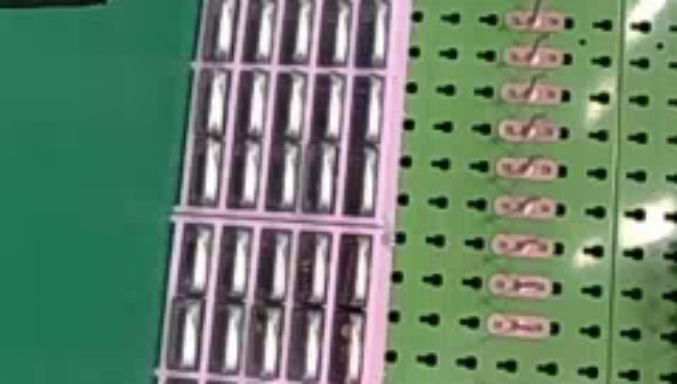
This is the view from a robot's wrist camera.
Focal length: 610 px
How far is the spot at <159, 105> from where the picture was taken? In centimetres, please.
63.7 cm from the camera.
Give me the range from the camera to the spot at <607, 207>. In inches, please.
About 28.9 in.
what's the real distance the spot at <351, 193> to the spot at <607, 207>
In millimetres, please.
About 337 mm.
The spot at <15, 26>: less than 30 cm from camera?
No
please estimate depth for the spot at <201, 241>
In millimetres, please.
Estimated at 654 mm.
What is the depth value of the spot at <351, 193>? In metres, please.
Looks like 0.641 m.
